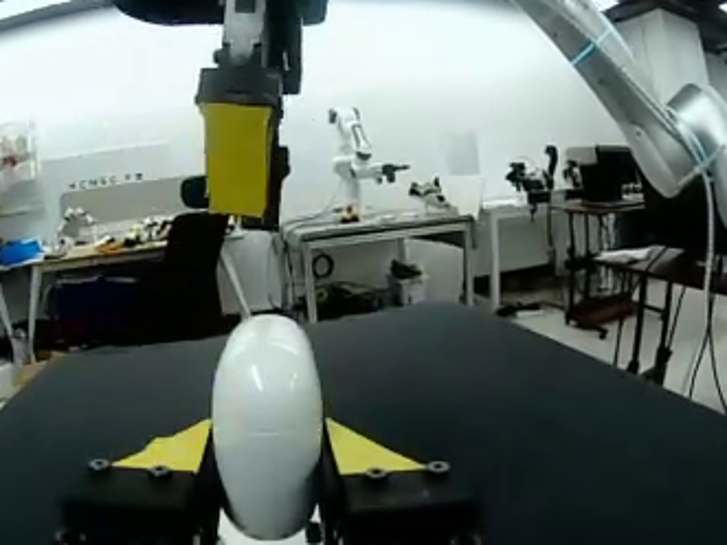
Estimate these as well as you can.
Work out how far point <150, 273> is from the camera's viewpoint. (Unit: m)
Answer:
1.99 m, roughly.
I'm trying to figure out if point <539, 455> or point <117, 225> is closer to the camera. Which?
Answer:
Pretty sure it's point <539, 455>.
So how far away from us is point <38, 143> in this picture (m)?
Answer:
2.50 m, roughly.
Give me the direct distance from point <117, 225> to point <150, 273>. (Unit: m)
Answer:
They're about 0.98 m apart.
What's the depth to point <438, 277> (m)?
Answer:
Roughly 3.14 m.
